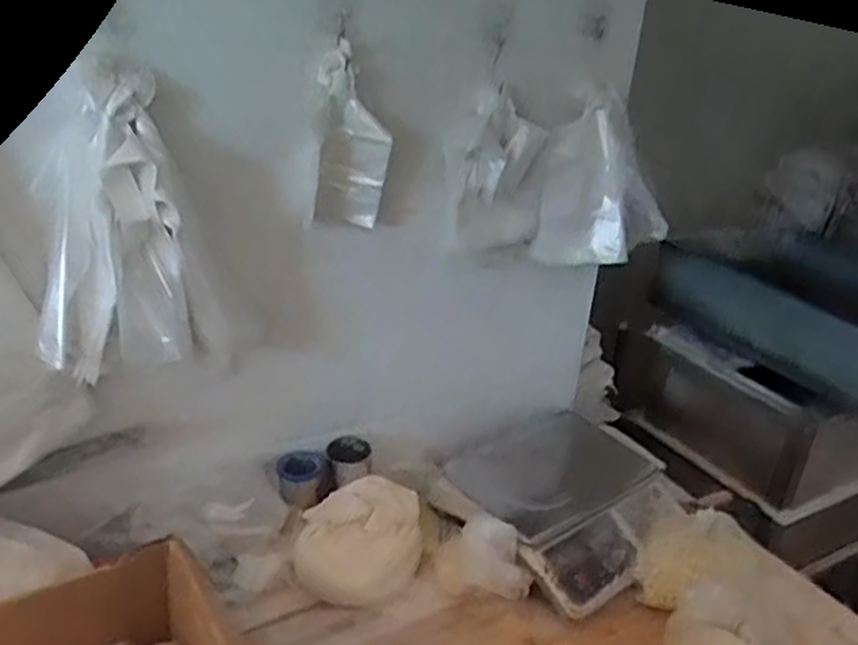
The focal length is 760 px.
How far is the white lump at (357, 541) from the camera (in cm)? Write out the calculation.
Opposite edges: (361, 477), (360, 607)
Actual size ≈ 20.2 cm
Size in pixels = √((361 − 360)² + (607 − 477)²) = 130 px
Depth = focal length × actual size / size in pixels = 760 × 20.2 / 130 = 118.1 cm
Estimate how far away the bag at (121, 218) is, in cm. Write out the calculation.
Opposite edges: (83, 51), (96, 382)
Actual size ≈ 37.7 cm
Size in pixels = √((96 − 83)² + (382 − 51)²) = 331 px
Depth = focal length × actual size / size in pixels = 760 × 37.7 / 331 = 86.6 cm
